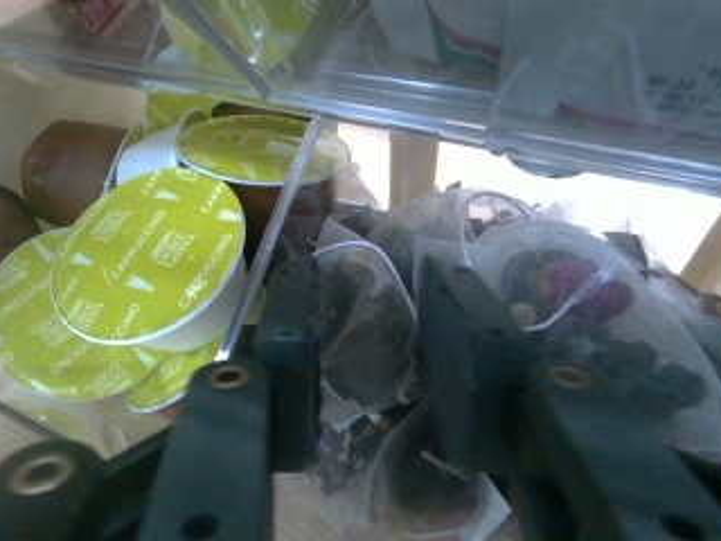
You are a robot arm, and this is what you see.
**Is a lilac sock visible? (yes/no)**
no

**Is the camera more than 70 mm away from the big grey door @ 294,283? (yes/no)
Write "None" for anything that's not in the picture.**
None

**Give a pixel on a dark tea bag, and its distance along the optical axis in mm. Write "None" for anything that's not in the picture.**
363,327, 97 mm

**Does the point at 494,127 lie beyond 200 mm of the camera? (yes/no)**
no

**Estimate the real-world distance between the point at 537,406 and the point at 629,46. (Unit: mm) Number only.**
47

